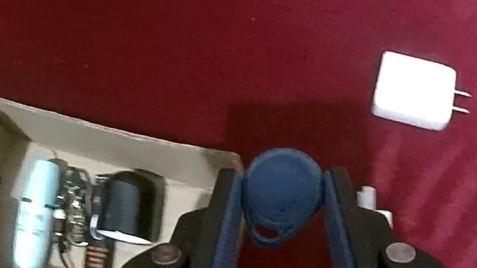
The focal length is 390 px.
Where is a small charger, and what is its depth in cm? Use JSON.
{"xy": [414, 90], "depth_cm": 24.6}
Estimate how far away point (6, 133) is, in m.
0.253
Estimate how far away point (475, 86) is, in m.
0.272
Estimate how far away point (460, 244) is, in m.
0.217
